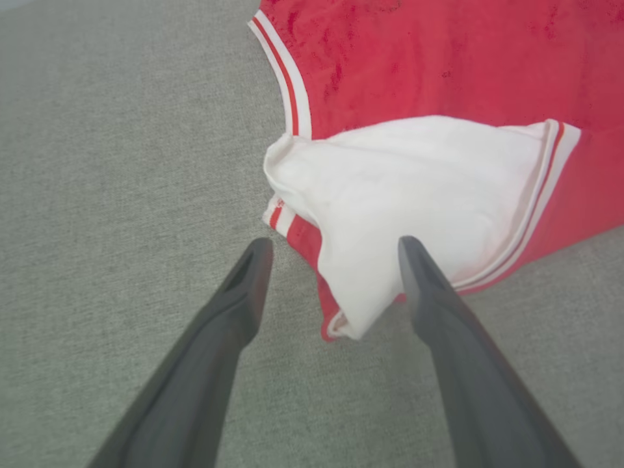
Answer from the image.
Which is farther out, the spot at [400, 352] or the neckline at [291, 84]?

I think the neckline at [291, 84].

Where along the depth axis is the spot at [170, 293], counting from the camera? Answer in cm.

Maybe 16.2cm.

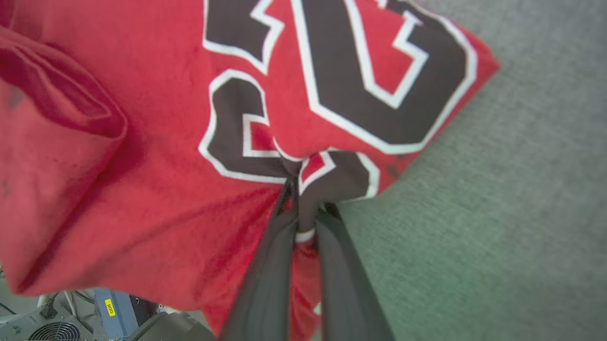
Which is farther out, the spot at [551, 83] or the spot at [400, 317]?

I think the spot at [400, 317].

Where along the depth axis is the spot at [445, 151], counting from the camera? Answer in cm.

Maybe 8.1cm.

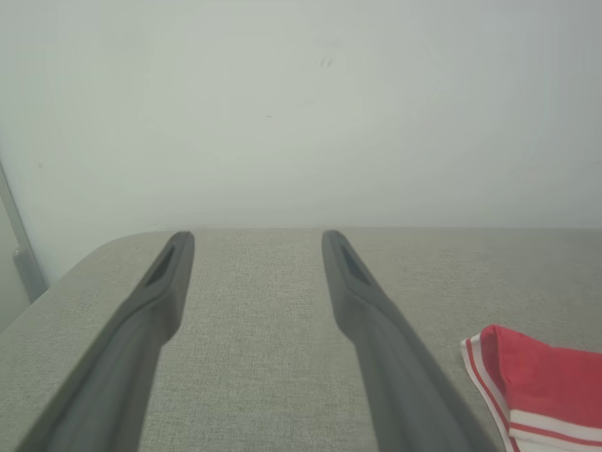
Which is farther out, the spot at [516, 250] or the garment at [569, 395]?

I think the spot at [516, 250].

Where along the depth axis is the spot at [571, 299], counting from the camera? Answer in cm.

Maybe 35.7cm.

